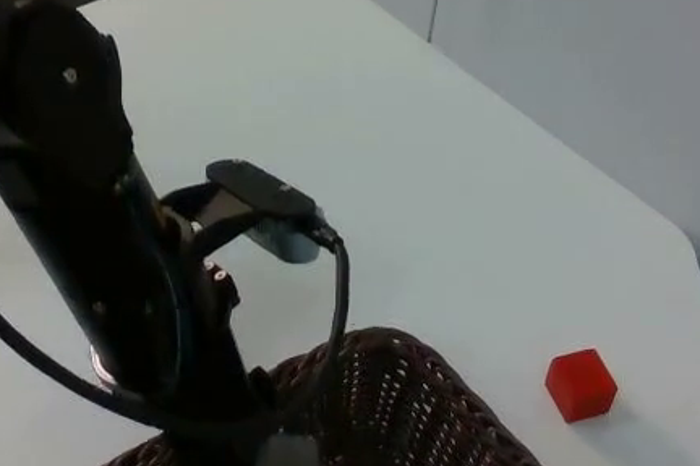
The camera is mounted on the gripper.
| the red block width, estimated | 3.6 cm |
